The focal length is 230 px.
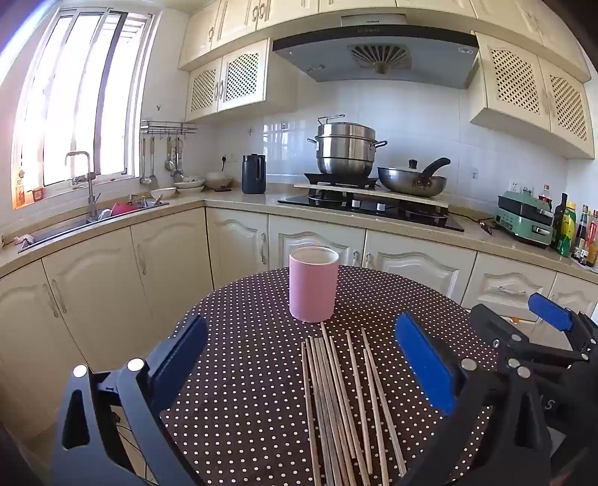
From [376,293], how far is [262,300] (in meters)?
0.240

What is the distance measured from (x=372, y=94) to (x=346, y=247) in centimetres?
93.5

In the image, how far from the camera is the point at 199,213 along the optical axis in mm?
1079

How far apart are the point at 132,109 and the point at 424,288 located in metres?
1.681

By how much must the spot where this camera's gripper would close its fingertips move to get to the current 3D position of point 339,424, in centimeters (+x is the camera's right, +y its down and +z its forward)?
(4.3, 15.9, 6.9)

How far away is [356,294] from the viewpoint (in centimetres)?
46.8

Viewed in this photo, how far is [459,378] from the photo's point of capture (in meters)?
0.059

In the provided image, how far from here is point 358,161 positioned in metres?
0.899

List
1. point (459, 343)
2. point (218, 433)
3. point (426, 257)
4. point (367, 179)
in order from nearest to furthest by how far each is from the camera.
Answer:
point (218, 433)
point (459, 343)
point (426, 257)
point (367, 179)

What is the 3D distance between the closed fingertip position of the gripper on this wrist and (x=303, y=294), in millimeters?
238

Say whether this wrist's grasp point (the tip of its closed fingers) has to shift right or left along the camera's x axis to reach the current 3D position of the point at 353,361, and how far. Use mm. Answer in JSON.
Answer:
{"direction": "right", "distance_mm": 75}

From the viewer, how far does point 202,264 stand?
1162mm

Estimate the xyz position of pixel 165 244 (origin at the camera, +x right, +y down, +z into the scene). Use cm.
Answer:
(-62.5, -2.5, 92.9)

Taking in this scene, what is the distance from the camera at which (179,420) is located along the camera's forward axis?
7.21 inches

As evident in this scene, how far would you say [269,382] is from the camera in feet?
0.856

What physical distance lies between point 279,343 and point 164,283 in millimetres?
885

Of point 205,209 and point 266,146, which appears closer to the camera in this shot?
point 205,209

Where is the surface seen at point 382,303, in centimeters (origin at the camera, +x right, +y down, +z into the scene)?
(16.4, 10.7, 43.7)

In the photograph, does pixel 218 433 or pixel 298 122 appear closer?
pixel 218 433

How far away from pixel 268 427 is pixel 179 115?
5.763ft

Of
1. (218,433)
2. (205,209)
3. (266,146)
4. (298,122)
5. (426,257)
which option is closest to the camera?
(218,433)

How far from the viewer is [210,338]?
0.327 m

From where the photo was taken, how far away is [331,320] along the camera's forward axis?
38.8 cm

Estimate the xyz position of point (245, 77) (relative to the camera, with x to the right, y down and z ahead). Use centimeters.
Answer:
(-31.3, -97.5, 100.4)

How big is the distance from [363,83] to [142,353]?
74.01 inches

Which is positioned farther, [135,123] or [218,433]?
[135,123]

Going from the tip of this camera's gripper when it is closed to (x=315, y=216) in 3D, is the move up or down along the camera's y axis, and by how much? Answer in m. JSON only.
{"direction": "up", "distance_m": 0.158}
